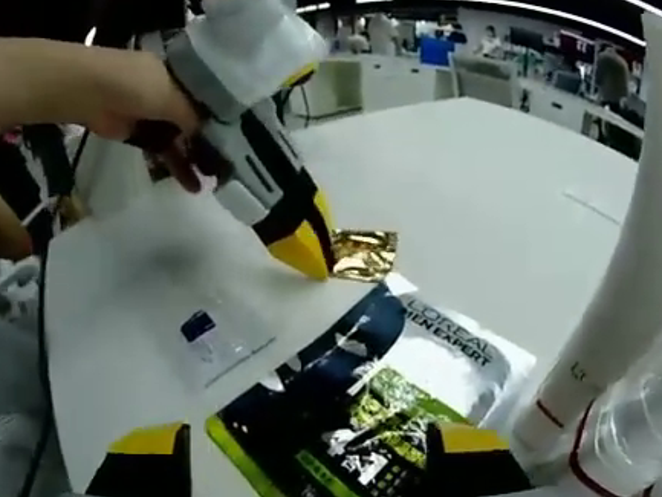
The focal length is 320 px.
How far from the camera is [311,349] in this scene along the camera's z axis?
0.600 feet

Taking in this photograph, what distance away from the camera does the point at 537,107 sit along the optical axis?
1727mm

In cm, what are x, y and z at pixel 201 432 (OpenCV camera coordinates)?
(-6.8, 9.6, 14.2)

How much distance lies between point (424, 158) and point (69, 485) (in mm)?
517

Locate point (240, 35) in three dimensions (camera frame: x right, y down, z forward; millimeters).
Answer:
(-42, -109, 133)

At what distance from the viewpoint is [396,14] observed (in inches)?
167.12

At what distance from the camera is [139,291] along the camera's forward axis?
238mm

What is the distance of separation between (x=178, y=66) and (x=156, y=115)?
0.104ft

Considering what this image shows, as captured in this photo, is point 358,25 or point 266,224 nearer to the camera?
point 266,224

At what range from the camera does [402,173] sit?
396 mm

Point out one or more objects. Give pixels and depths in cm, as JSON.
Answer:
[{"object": "green-black sachet", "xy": [353, 461], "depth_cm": 12.7}]

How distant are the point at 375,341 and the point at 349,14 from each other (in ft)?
18.057

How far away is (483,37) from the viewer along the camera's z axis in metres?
3.934

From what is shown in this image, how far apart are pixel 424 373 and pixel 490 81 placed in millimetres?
1977

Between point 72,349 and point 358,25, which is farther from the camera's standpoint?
point 358,25

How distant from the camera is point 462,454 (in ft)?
0.247

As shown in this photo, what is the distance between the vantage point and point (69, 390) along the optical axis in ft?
0.507

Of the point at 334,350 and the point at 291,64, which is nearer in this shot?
the point at 291,64
